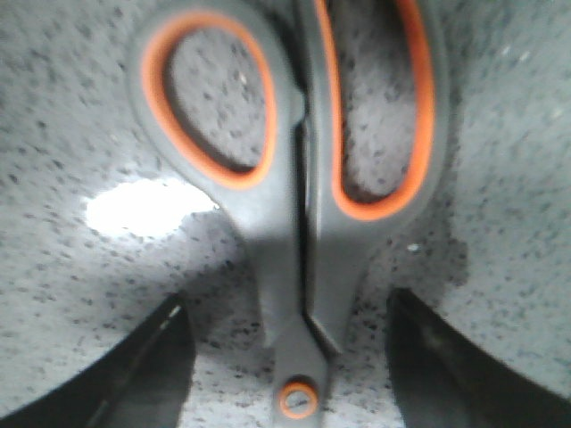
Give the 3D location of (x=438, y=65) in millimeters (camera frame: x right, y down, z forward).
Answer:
(37, -34, 108)

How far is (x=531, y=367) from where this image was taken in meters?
0.131

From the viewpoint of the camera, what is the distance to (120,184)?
0.121m

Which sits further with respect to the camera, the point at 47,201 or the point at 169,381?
the point at 47,201

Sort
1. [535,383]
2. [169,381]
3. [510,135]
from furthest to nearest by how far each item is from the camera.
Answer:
[510,135] → [169,381] → [535,383]

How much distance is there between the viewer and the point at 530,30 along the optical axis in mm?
115

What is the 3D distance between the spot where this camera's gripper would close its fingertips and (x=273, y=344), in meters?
0.009

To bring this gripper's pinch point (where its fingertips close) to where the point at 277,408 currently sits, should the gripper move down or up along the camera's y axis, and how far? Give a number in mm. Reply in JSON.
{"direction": "down", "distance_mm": 27}

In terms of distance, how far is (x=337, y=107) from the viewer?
108mm

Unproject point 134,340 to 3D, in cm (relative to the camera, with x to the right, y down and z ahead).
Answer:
(-3.1, 2.8, 8.9)

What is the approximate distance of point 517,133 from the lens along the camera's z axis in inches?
4.70

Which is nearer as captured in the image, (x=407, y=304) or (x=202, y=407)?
(x=407, y=304)

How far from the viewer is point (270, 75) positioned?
10.6 cm

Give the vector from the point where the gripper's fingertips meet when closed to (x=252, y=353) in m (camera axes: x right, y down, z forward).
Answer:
(-0.012, 0.012, 0.013)

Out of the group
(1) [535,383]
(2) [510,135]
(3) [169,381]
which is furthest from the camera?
(2) [510,135]

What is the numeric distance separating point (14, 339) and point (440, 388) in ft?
0.388

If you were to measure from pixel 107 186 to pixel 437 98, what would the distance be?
0.295ft

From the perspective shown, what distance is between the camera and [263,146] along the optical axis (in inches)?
4.65

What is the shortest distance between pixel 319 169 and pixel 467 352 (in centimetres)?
5.2

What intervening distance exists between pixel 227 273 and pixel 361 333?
4.4cm

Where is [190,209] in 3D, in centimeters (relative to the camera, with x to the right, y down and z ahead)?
(-2.8, 0.1, 12.2)

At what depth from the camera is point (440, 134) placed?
10.9 cm

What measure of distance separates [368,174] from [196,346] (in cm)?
7.1

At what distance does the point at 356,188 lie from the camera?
4.69 inches

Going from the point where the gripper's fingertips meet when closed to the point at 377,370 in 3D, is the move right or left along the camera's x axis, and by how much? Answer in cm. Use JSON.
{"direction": "right", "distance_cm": 2.6}
